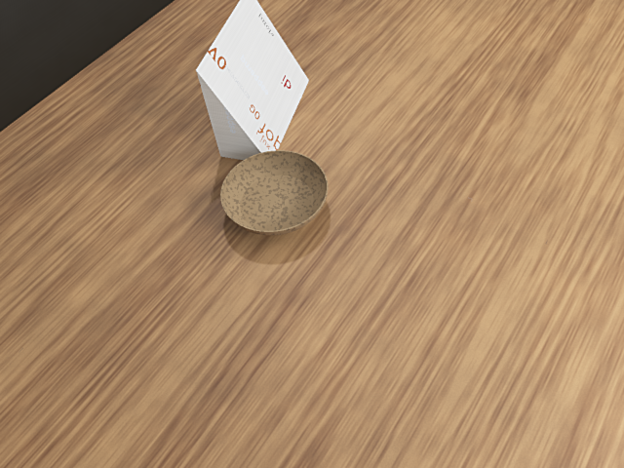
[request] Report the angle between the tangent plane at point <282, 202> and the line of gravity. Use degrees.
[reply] 90
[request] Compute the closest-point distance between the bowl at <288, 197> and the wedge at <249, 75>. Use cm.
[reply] 1.2
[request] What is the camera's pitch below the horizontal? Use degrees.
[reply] 53
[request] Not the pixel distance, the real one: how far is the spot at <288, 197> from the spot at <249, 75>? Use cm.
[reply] 12.0
